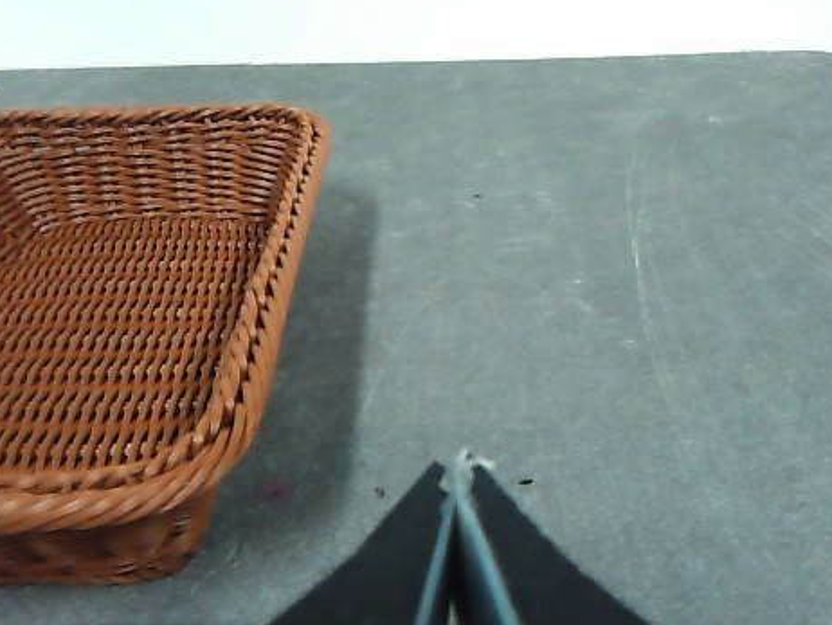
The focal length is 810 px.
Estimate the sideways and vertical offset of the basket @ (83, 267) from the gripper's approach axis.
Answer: Go 184 millimetres left and 45 millimetres down.
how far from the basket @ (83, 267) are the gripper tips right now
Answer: Around 325 millimetres to the basket @ (83, 267).
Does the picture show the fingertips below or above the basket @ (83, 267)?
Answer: In the picture, the fingertips are below the basket @ (83, 267).
